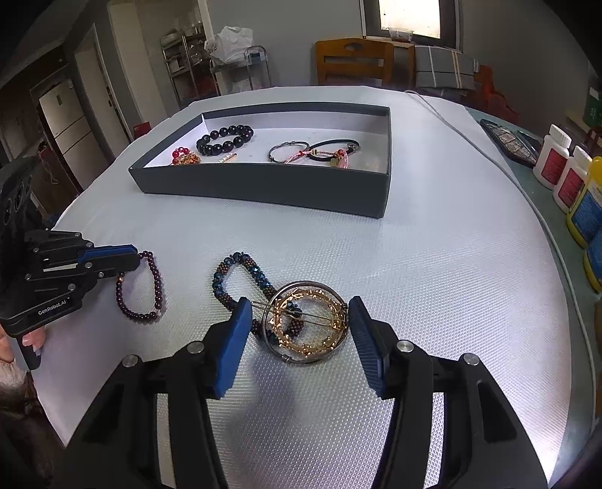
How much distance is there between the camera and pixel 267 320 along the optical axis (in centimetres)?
12.7

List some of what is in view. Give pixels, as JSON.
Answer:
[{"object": "round gold-and-silver wire hoop ornament", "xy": [307, 325]}]

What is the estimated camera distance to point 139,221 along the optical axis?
0.215 metres

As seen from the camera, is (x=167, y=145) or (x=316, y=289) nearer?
(x=316, y=289)

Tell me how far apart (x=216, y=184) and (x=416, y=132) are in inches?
10.76

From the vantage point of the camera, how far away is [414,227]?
0.162 meters

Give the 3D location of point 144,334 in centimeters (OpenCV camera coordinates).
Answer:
(-11.0, 6.2, 13.0)

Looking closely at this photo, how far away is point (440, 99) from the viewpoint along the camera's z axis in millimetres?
397

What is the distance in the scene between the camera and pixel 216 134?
31.0cm

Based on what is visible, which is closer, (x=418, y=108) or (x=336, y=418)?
(x=336, y=418)

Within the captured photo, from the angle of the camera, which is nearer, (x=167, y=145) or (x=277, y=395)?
(x=277, y=395)

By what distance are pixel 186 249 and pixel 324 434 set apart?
166mm

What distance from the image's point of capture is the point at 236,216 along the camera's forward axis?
7.61 inches

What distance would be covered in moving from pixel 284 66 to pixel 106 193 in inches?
48.05

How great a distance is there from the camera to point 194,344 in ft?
0.248

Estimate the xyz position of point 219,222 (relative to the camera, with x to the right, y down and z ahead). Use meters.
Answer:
(-0.069, -0.022, 0.192)

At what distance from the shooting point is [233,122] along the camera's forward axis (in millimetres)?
318

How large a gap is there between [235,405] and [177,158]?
0.273 meters
